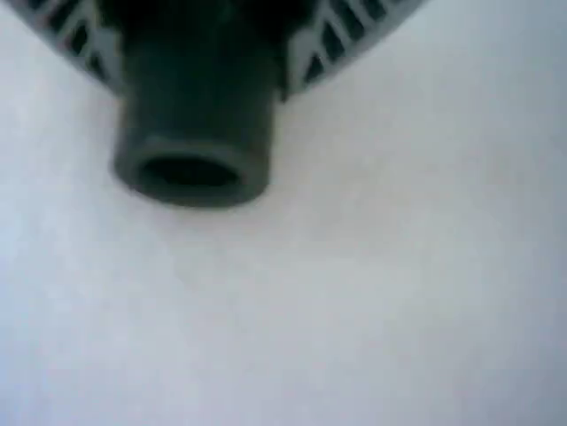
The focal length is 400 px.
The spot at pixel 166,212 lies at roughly 13 centimetres from the camera.
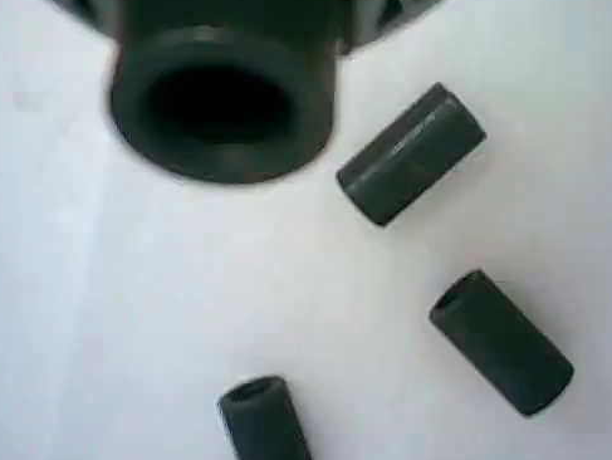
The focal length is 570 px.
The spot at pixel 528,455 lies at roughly 29 centimetres from the camera.
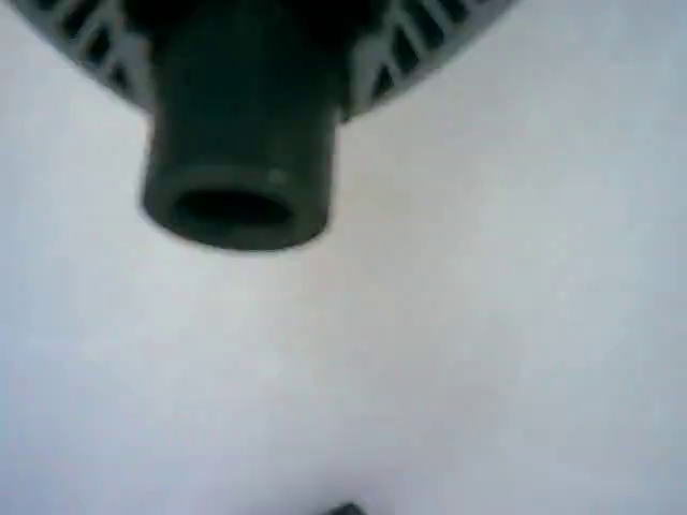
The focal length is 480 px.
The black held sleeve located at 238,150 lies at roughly 6 centimetres from the camera.
